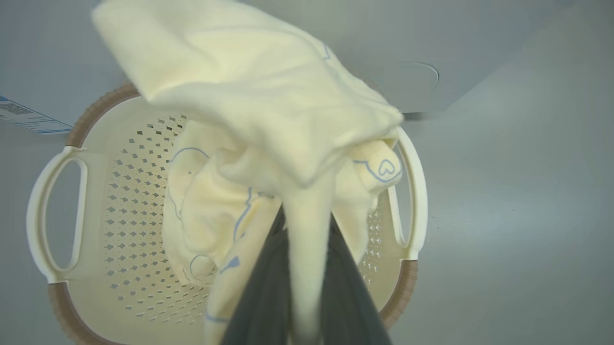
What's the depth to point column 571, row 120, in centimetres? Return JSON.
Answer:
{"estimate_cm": 42}
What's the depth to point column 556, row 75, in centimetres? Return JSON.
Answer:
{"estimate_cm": 44}
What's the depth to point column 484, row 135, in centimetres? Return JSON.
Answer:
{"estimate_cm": 39}
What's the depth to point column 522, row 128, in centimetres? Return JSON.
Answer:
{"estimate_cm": 41}
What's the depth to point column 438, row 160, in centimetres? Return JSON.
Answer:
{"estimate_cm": 38}
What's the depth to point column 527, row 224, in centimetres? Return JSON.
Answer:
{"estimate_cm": 37}
